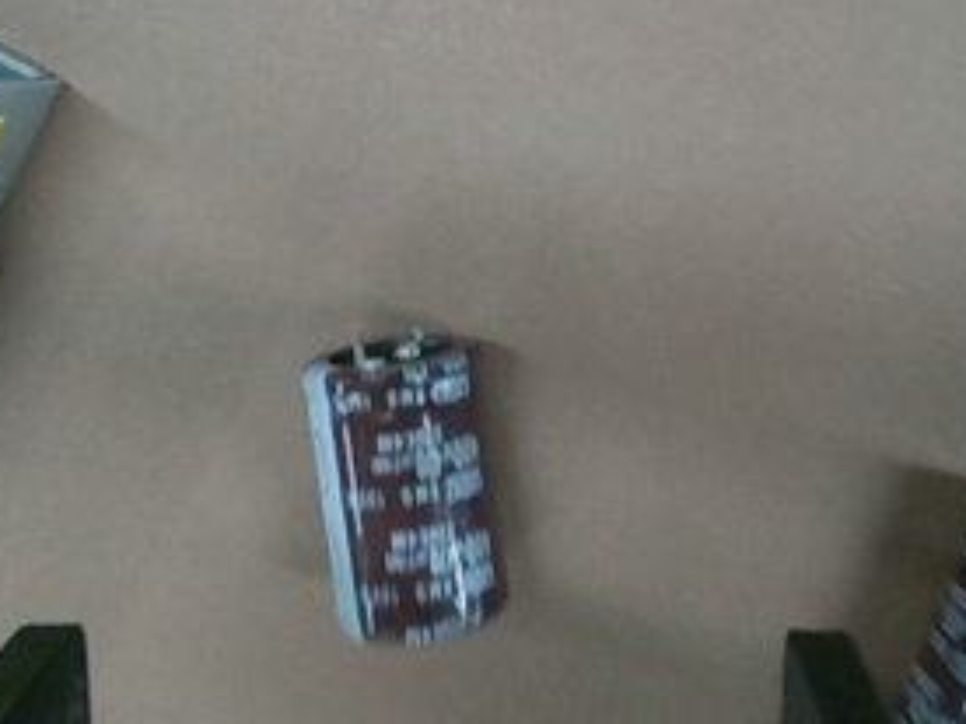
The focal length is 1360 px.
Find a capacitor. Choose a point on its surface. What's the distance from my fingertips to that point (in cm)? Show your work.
Where the fingertips would meet: pixel (433, 719), depth ≈ 16.4 cm
Capacitor: pixel (418, 575), depth ≈ 22.6 cm
Forward = object depth - fingertip depth = 22.6 - 16.4 = 6.2 cm
Right of the fingertips ≈ -0.6 cm
Down from the fingertips ≈ -0.1 cm
Straight-line distance = sqrt(forward^2 + right^2 + down^2) = sqrt(6.2^2 + (-0.6)^2 + (-0.1)^2) = 6.2 cm
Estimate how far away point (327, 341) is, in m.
0.25
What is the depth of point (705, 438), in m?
0.24
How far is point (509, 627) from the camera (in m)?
0.25
